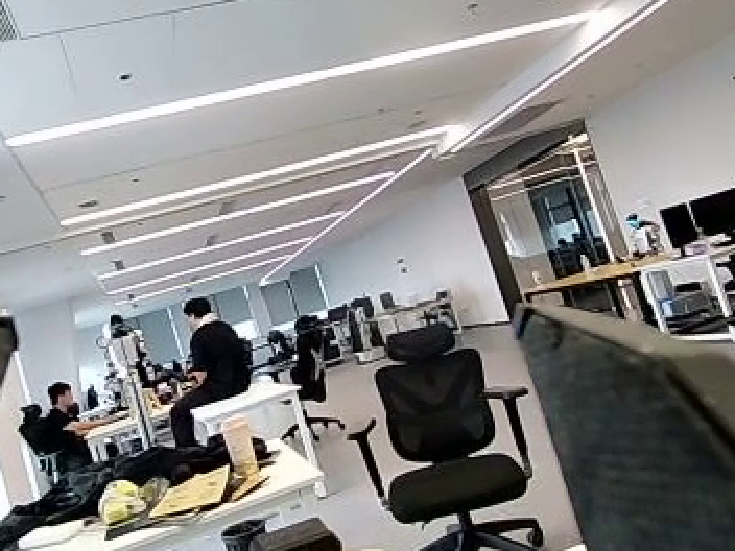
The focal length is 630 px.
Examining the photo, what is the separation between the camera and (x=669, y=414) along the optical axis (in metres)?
0.069

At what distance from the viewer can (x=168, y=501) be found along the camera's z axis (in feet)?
5.144

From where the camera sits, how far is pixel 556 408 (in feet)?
0.304

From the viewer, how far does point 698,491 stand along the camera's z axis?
0.219ft

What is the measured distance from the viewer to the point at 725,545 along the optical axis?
2.53 inches

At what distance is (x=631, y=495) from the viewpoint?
0.253 ft

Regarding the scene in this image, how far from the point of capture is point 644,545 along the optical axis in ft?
0.249
